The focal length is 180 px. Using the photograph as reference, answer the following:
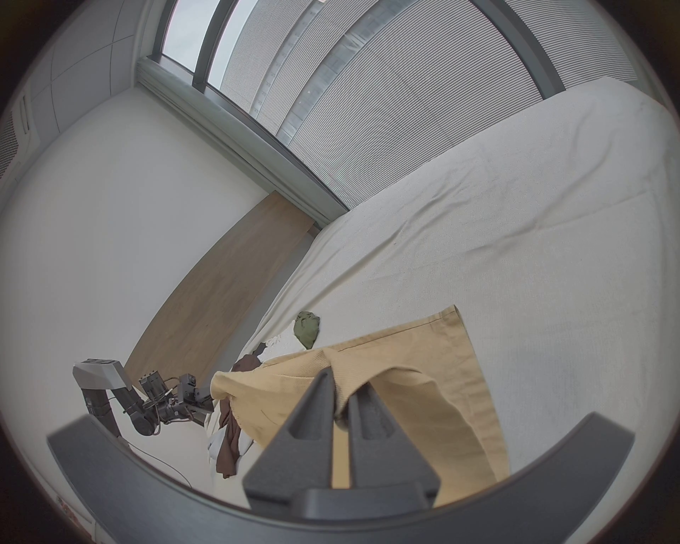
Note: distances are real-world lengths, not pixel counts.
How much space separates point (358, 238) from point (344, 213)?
603 millimetres

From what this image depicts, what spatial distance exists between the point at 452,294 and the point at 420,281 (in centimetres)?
7.2

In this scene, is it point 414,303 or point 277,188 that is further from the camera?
point 277,188

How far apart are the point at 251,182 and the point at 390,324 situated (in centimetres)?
141.7

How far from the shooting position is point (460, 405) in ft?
0.45

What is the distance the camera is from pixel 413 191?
604 mm

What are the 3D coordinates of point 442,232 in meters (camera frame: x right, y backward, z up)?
(0.213, -0.345, 0.084)

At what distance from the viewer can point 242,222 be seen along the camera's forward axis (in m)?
1.06

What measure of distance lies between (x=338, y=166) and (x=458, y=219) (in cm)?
96.5

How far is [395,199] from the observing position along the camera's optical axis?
68.8 centimetres

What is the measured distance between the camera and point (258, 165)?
1.07 meters

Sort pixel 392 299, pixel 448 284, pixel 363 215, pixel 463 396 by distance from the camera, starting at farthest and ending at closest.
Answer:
pixel 363 215 > pixel 392 299 > pixel 448 284 > pixel 463 396

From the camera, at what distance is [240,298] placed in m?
0.94

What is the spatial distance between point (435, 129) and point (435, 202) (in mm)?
612

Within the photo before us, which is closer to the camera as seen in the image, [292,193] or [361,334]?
[361,334]

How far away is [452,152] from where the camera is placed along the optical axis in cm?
58.0

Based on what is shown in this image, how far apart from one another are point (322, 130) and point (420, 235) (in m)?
0.96

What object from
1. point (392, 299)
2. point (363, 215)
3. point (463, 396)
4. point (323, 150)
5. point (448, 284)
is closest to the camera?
point (463, 396)

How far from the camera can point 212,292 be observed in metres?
0.87

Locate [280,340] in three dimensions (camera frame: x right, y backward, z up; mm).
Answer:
(-173, -510, -199)

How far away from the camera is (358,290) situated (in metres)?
0.45

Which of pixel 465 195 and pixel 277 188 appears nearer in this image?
pixel 465 195

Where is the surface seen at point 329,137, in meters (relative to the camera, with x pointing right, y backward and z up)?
(-0.061, -0.942, 0.806)
